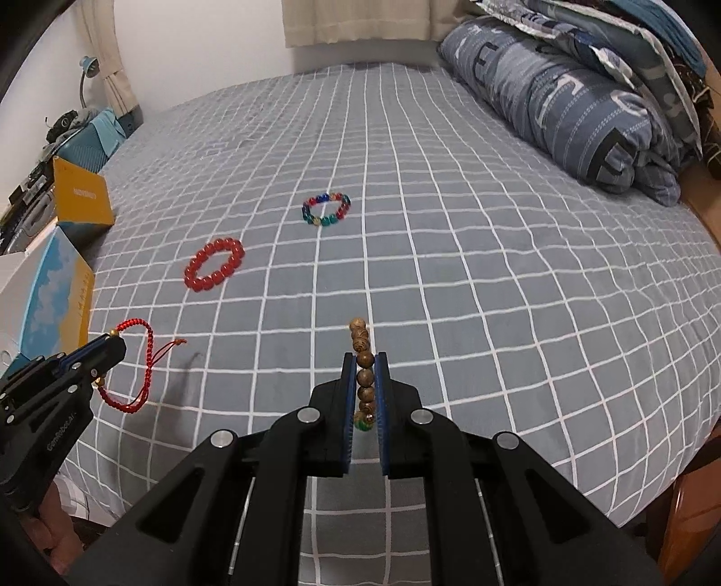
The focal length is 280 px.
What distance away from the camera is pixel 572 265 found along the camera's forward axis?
0.252 m

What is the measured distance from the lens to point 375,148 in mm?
456

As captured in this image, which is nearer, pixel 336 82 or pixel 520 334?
pixel 520 334

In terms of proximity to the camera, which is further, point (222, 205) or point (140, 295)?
point (222, 205)

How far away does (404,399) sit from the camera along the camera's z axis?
8.2 cm

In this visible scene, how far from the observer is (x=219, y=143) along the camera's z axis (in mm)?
565

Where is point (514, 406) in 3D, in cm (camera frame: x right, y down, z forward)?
(11.3, 8.7, 18.1)

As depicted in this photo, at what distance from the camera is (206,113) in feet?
2.389

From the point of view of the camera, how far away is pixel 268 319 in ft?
0.781

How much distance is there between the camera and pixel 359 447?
0.558 ft

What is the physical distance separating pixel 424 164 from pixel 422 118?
278 mm

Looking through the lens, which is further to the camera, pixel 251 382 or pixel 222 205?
pixel 222 205

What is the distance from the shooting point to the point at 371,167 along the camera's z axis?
1.319 feet

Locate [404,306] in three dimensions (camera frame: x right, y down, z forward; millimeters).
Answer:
(32, 11, 241)

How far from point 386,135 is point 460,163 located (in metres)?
0.186

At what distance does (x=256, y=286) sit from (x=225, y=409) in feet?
0.405

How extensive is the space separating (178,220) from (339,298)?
31.8 cm
